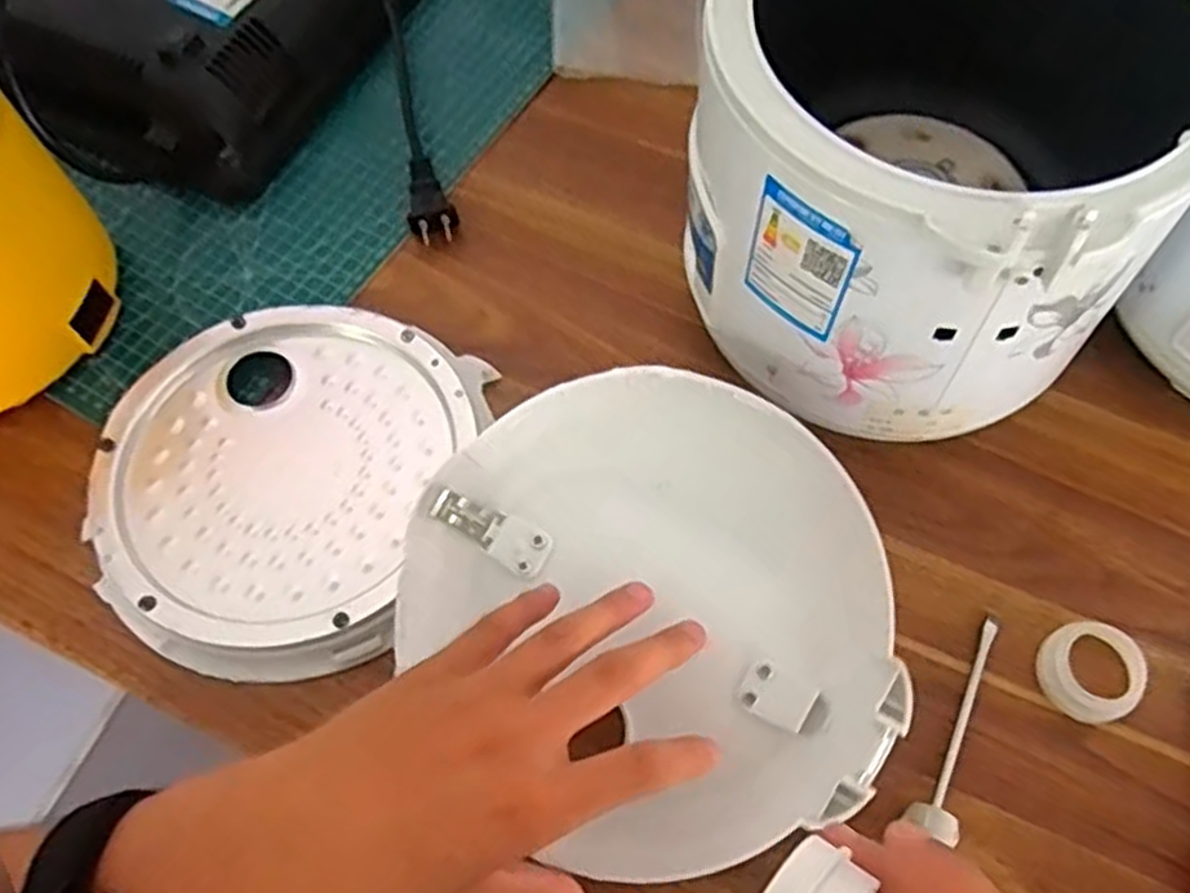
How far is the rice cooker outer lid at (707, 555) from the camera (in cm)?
37.3
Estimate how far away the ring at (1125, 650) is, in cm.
40.4
